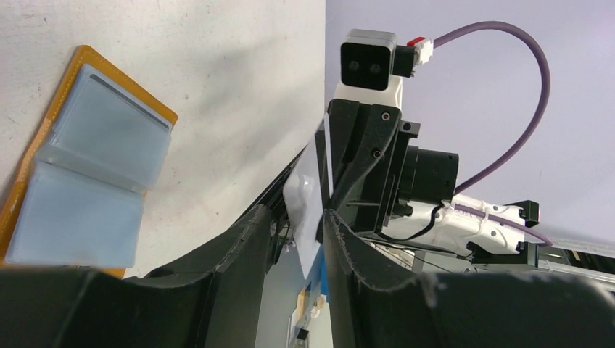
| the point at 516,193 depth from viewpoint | 81.2cm |
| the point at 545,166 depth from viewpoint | 75.6cm |
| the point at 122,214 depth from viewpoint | 25.3cm |
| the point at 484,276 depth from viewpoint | 3.2cm |
